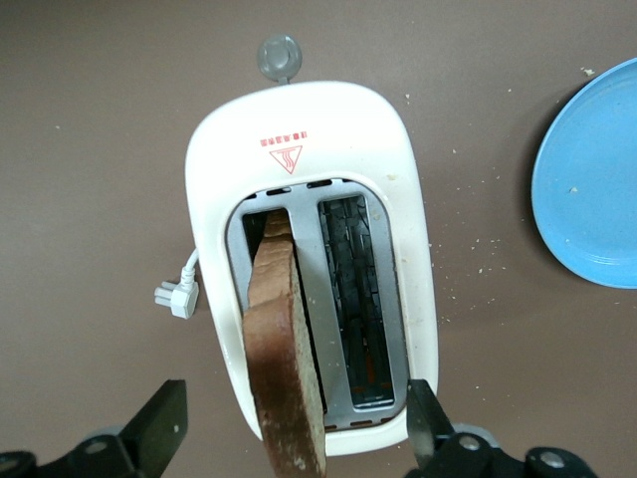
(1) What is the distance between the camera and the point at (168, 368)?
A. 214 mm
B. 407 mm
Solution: B.
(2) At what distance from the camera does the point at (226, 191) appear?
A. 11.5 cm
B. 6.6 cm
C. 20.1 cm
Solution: C.
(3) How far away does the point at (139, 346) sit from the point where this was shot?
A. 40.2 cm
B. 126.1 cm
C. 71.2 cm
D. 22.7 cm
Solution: A.
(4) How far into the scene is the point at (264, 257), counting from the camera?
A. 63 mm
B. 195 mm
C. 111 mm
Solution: B.
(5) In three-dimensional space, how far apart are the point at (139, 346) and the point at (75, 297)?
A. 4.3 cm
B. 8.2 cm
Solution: B.
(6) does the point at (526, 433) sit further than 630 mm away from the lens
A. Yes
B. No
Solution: B.
